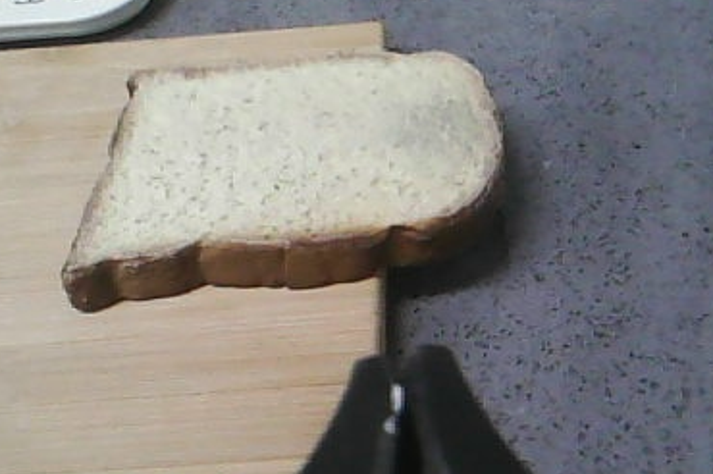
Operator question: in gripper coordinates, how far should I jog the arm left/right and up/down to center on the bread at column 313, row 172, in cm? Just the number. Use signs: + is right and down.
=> (-3.1, 4.1)
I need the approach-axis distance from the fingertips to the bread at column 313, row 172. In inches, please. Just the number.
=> 7.6
